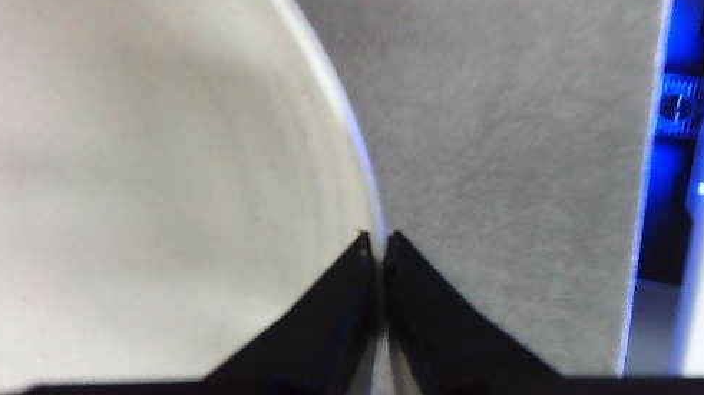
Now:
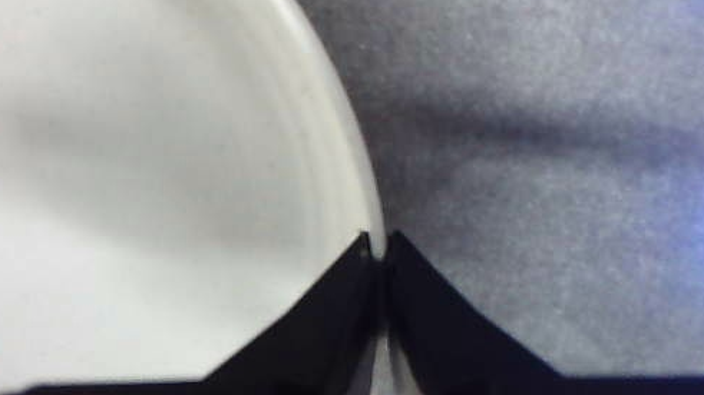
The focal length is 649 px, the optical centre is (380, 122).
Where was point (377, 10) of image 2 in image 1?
[459, 38]
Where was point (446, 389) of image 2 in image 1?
on the gripper
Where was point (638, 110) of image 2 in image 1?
[594, 85]
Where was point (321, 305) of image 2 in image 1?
on the gripper
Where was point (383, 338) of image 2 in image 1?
on the gripper
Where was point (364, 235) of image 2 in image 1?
on the gripper
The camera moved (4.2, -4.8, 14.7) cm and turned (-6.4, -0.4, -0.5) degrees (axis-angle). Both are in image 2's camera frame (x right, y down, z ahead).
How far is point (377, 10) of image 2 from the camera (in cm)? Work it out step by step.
In image 1: (459, 38)
Lens distortion: small
Corrected for the turn = (459, 38) rotated by (6.4, 0.4, 0.5) degrees = (466, -36)
Disparity in x = 466 - 377 = 89 px
Pixels from centre = 466 - 380 = 86 px
Depth = (focal length * move right - pixels from centre * move ahead) / disparity = (649 * 4.2 - 86 * 14.7) / 89 = (2725.8 - 1264.2) / 89 = 1461.6 / 89 = 16.4 cm
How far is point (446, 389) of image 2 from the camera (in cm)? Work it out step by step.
In image 1: it moves with the camera, so can't triangulate
Depth ≈ 7.4 cm
